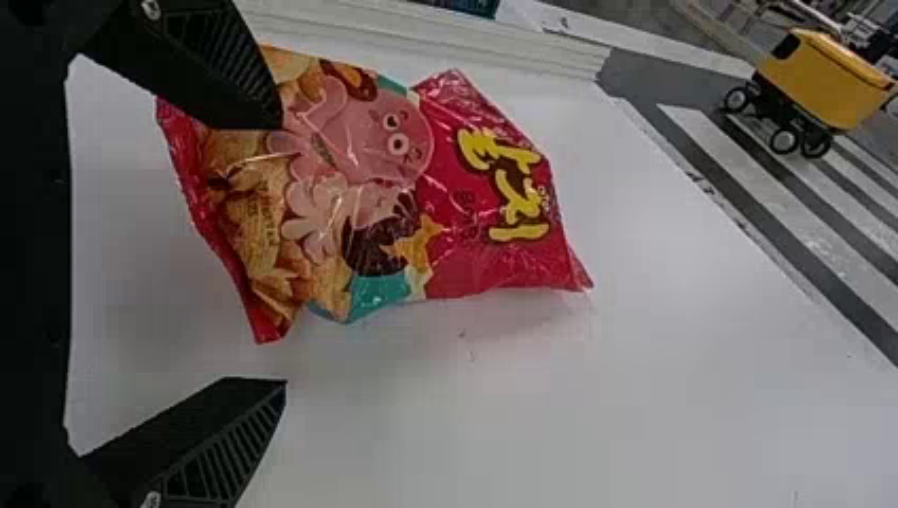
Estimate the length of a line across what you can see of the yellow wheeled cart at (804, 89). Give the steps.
True span ≈ 74.2 cm
Opposite edges: (772, 56), (842, 130)
Apparent span = √((842 - 772)² + (130 - 56)²) = 102 px
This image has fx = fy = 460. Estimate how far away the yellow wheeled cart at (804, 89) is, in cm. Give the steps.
Distance = focal length · true span / apparent span = 460 · 74.2 / 102 = 334.6 cm
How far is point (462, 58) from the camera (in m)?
0.498
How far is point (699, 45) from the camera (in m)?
5.183
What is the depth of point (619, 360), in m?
0.287
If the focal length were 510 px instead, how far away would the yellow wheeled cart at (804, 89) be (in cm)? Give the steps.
Distance = focal length · true span / apparent span = 510 · 74.2 / 102 = 371.0 cm
